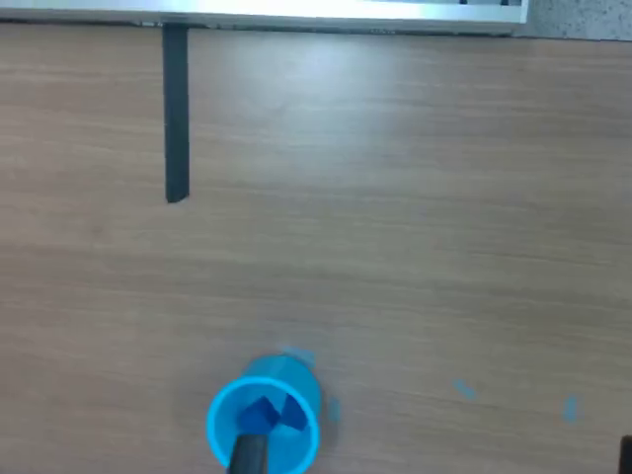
Please compute the straight-line distance between the spot at (x=492, y=151) and the dark strip at (x=175, y=113).
[A] 0.481 m
[B] 0.170 m
[C] 0.286 m
C
Quick one: depth of the dark strip at (x=175, y=113)?
[A] 1.221 m
[B] 2.676 m
[C] 0.557 m
[D] 0.254 m
C
distance from camera to the spot at (x=492, y=151)?
[A] 0.840 m
[B] 0.521 m
B
Let me know the depth of the spot at (x=373, y=417).
[A] 0.584 m
[B] 0.285 m
[C] 0.068 m
[D] 0.139 m
A
From this vantage point, how far off is the spot at (x=451, y=360)?
[A] 0.366 m
[B] 0.561 m
[C] 0.858 m
B
Depth reading at the spot at (x=347, y=292)?
[A] 2.088 m
[B] 4.017 m
[C] 0.564 m
[D] 1.085 m
C
Compute the depth of the spot at (x=296, y=411) in camera coordinates.
[A] 1.677 m
[B] 2.856 m
[C] 0.578 m
[D] 0.985 m
C
